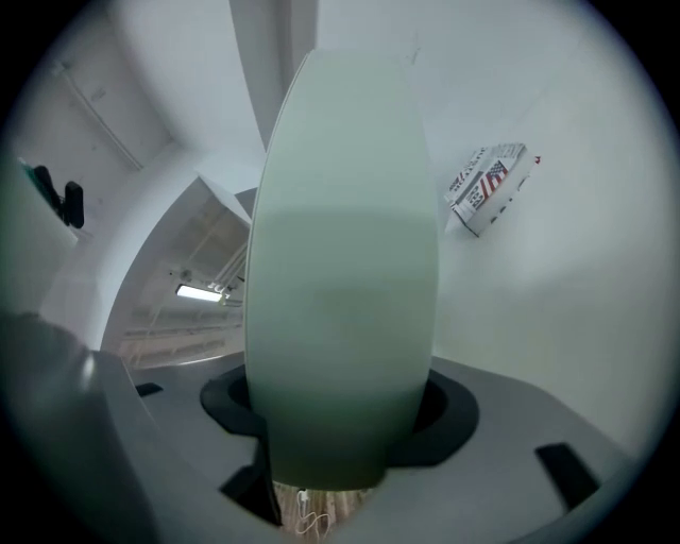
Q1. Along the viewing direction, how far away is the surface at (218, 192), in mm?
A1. approximately 861 millimetres

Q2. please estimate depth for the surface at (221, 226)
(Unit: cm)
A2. approximately 229.4 centimetres

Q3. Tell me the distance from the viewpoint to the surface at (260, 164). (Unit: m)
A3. approximately 0.647 metres

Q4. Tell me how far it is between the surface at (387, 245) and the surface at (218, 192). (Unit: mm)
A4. approximately 1264 millimetres

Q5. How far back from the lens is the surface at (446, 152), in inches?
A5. approximately 13.7 inches

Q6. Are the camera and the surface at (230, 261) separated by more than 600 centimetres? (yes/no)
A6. no

